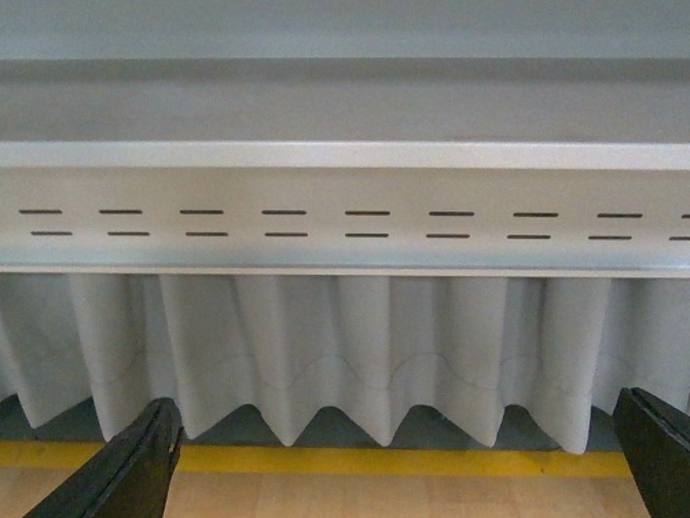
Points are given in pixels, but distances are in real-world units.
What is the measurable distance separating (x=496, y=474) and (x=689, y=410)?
0.27 m

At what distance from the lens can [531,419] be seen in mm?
831

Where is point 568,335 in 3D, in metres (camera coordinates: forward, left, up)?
(0.737, -0.299, -0.104)

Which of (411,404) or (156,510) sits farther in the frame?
(411,404)

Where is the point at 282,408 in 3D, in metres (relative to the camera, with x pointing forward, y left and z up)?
(0.786, 0.091, -0.219)

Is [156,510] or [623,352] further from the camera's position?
[623,352]

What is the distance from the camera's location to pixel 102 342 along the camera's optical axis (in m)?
0.74

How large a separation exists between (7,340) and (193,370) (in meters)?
0.28

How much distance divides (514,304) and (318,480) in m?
0.37

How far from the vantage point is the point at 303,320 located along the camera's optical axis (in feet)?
2.52

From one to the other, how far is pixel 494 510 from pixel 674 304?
0.35m

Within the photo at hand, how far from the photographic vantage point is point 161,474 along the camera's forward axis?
3.52 inches

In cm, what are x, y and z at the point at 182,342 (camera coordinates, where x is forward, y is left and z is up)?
(74.2, 22.4, -11.6)

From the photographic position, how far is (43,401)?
0.80m

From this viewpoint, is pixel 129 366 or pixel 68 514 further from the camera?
pixel 129 366

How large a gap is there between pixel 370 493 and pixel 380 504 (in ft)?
0.07

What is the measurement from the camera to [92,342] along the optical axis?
741mm

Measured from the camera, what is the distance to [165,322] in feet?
2.57

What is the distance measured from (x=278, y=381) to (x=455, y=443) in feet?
0.90

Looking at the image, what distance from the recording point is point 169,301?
70.6 cm

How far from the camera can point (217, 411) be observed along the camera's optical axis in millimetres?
812
